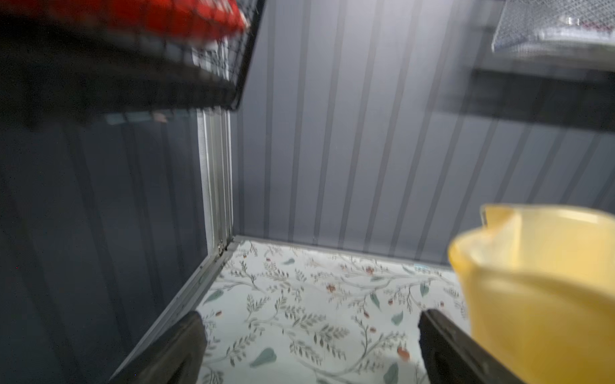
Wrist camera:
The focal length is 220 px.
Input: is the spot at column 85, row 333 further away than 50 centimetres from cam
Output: No.
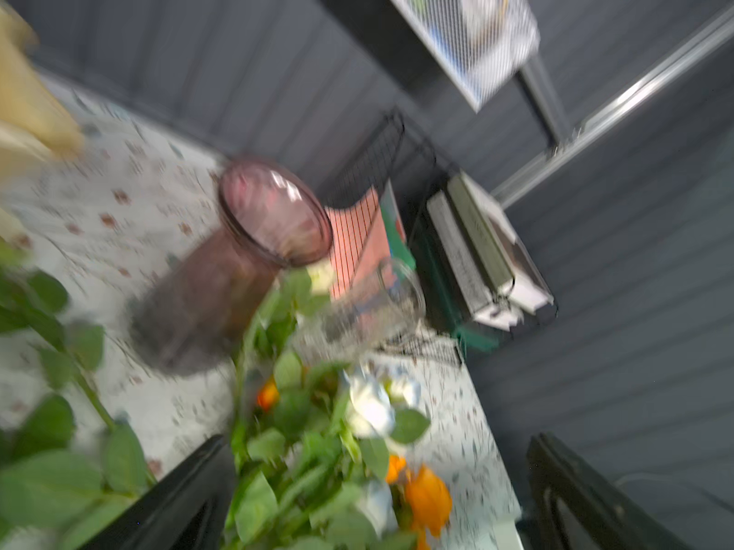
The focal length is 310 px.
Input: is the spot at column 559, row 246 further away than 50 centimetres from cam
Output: Yes.
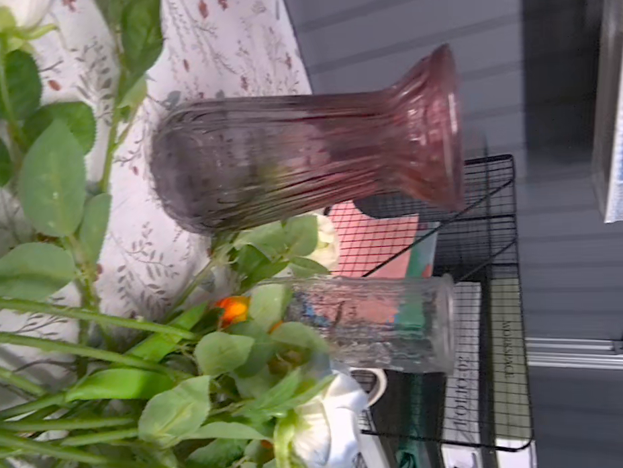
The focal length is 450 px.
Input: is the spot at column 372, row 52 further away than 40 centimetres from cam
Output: Yes.
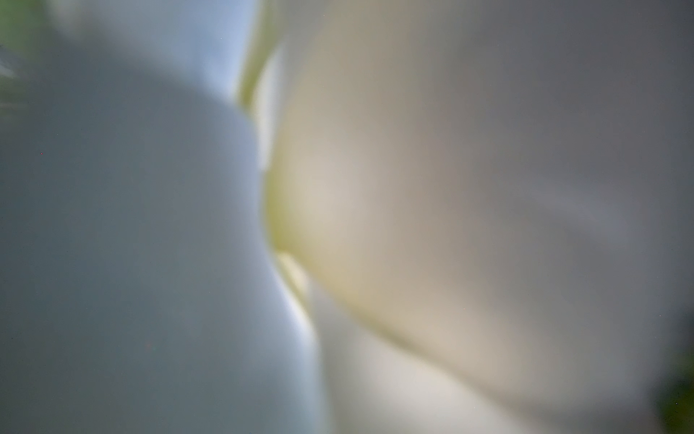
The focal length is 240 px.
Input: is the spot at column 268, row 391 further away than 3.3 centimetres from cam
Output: Yes.
